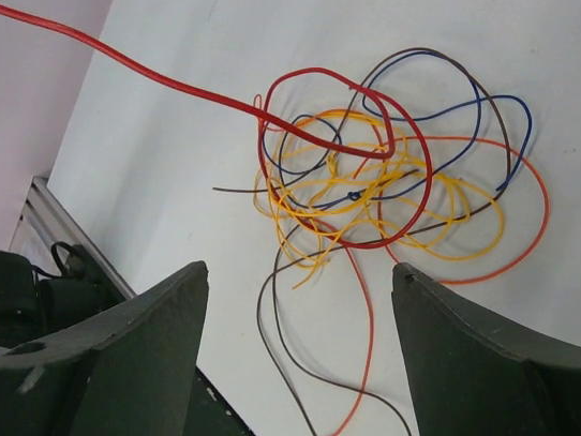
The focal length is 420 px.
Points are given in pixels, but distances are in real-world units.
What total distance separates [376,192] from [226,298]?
169mm

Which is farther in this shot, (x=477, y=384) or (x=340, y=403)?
(x=340, y=403)

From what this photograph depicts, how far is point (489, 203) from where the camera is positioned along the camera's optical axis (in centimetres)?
25.0

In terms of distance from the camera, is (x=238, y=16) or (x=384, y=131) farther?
(x=238, y=16)

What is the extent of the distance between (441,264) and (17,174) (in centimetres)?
67.4

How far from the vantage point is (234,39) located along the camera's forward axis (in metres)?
0.425

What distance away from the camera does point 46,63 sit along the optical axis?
63.0 cm

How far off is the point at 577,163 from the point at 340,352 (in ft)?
0.625

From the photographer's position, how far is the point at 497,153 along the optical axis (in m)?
0.251

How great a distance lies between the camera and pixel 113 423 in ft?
0.254

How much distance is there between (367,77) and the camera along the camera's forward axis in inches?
12.49

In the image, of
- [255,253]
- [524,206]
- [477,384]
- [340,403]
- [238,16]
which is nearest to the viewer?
[477,384]

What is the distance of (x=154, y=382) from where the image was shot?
0.323 feet

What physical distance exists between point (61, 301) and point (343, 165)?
33.1cm

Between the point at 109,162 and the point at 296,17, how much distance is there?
0.311 m

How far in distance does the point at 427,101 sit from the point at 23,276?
400 millimetres

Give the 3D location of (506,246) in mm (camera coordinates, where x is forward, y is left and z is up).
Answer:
(240, -126, -17)

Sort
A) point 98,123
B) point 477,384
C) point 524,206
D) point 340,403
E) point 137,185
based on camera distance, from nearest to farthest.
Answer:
point 477,384 < point 524,206 < point 340,403 < point 137,185 < point 98,123

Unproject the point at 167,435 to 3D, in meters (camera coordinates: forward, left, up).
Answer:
(0.107, 0.032, -0.056)

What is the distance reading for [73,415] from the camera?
6.4cm

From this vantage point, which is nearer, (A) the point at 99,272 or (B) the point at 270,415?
(B) the point at 270,415

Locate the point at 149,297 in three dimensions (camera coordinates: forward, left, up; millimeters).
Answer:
(109, 36, -21)

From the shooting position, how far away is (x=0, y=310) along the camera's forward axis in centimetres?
38.0
